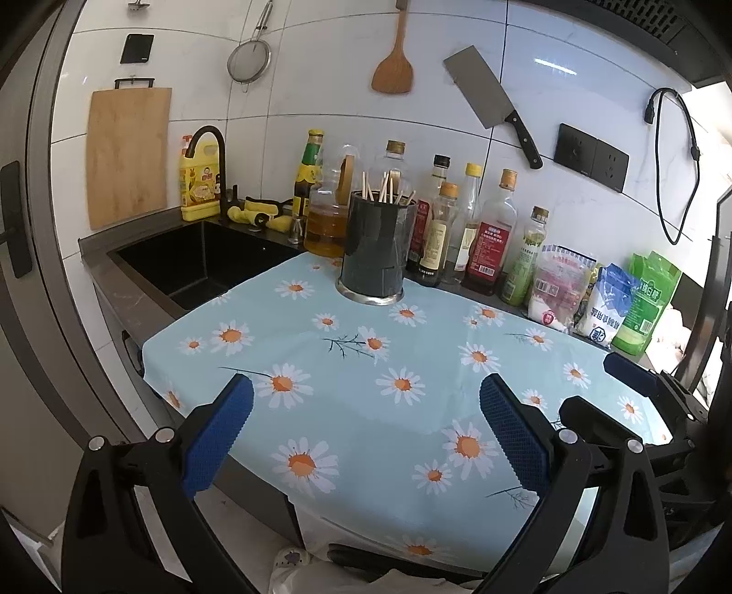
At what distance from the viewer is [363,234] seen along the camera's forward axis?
1.344 feet

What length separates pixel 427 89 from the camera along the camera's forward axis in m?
0.473

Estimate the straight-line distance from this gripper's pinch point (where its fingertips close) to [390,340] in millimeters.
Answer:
251

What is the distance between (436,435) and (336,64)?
77.4 centimetres

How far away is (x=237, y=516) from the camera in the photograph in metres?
0.691

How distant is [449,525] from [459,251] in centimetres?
46.8

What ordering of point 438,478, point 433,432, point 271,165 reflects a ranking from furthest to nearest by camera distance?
point 271,165
point 433,432
point 438,478

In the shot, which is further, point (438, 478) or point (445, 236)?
point (445, 236)

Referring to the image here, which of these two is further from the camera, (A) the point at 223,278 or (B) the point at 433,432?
(A) the point at 223,278

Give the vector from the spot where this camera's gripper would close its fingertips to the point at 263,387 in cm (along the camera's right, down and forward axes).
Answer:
(-10.6, 6.0, 14.2)

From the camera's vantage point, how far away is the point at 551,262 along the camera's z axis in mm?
450

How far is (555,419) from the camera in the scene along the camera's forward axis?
27.2 cm

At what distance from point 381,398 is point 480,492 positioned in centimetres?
14.5

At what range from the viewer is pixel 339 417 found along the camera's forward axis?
25.8 centimetres

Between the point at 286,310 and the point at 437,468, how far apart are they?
29.2 centimetres

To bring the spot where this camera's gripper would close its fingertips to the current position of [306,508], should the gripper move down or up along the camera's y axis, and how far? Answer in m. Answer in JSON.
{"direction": "down", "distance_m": 0.149}

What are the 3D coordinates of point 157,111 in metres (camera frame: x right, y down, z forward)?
(-0.556, -0.497, 0.471)

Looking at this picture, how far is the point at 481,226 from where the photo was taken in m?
0.502

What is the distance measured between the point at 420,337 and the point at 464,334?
0.077 m

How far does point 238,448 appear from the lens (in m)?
0.209

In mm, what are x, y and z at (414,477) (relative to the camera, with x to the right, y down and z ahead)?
(43, 158, 208)

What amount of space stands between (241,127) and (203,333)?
0.716m

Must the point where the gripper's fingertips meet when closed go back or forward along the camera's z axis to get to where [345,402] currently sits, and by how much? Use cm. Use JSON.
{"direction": "forward", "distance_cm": 14.5}

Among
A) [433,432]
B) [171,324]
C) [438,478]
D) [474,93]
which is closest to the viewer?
[438,478]

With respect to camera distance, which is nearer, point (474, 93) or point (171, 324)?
point (171, 324)

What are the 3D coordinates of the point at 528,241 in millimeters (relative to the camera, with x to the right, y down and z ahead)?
(314, -108, 472)

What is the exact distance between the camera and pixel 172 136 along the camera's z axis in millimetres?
570
